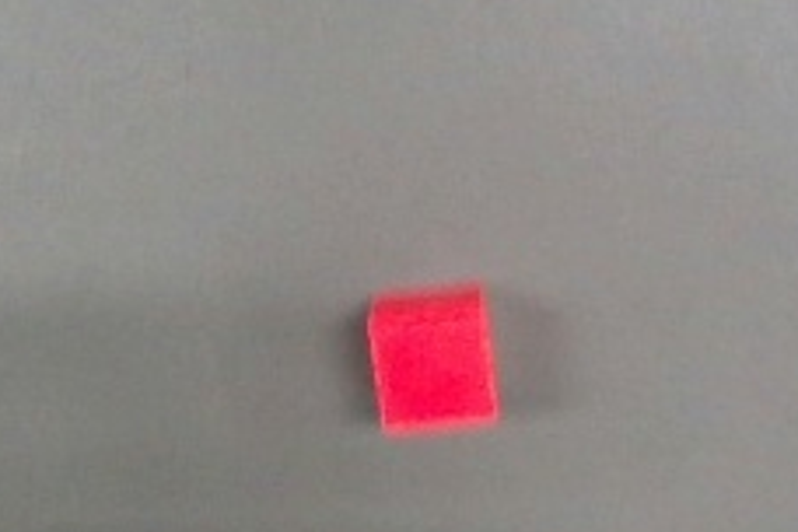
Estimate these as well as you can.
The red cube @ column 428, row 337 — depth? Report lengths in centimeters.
42cm
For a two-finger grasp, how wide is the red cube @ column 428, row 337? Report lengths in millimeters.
36mm
